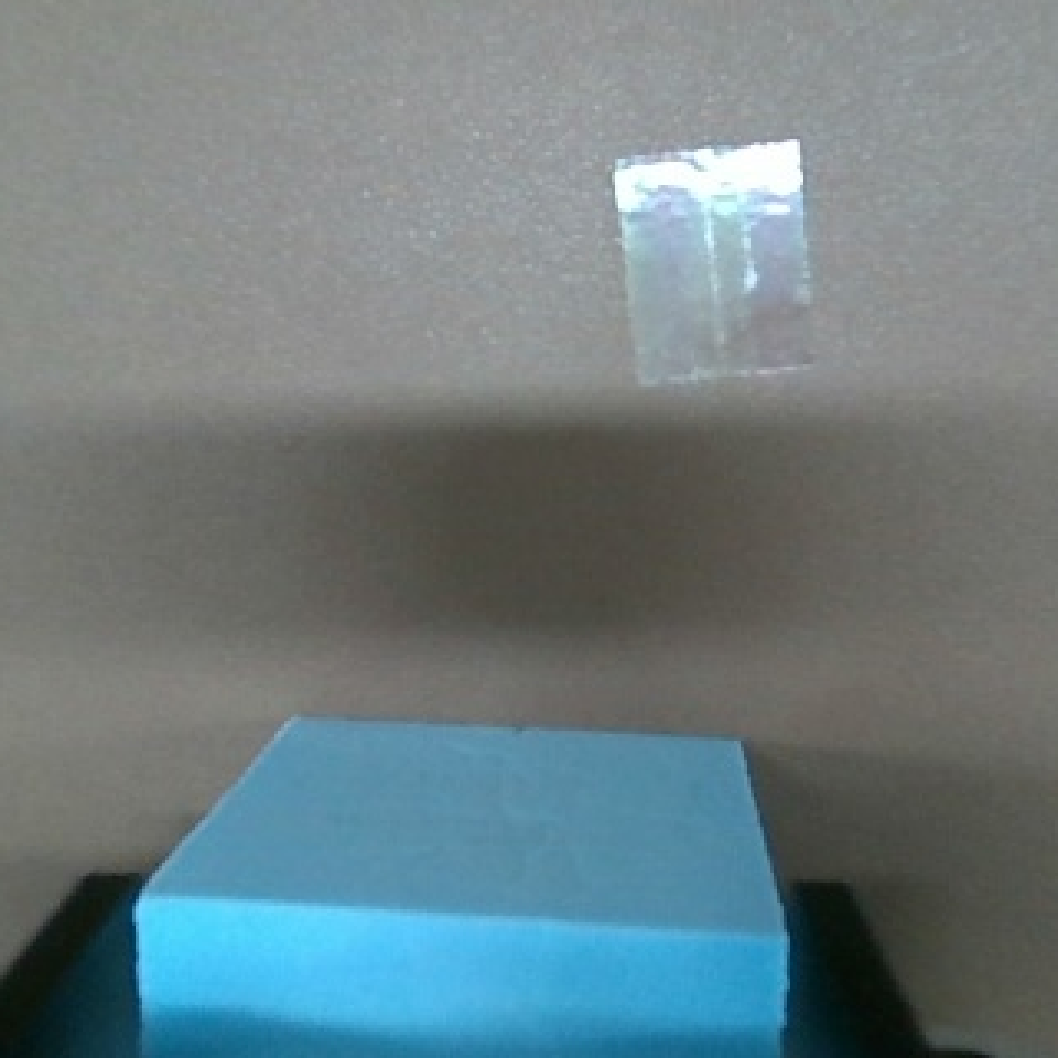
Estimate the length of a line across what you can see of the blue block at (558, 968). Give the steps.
True span ≈ 6.0 cm
Edges: (140, 968), (785, 968)
Span in the image = 785 - 140 = 645 px
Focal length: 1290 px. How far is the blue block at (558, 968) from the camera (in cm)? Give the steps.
Depth = focal length × true span / span in the image = 1290 × 6.0 / 645 = 12.0 cm
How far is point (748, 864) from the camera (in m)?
0.135
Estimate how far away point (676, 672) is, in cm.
17.0
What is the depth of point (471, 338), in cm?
16.5
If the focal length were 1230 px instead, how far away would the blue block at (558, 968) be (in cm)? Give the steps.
Depth = focal length × true span / span in the image = 1230 × 6.0 / 645 = 11.4 cm
